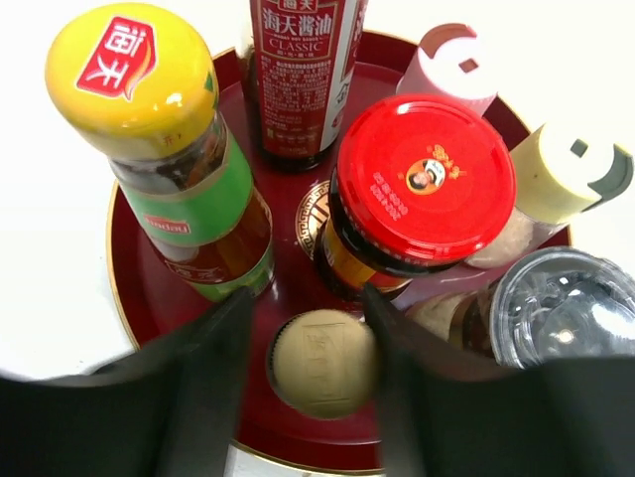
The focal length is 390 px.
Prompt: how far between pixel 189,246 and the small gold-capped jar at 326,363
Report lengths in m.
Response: 0.063

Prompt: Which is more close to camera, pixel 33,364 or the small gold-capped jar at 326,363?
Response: small gold-capped jar at 326,363

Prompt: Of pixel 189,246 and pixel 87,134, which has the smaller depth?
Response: pixel 87,134

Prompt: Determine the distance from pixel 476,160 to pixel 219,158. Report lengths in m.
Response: 0.092

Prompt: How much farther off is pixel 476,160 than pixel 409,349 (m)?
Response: 0.060

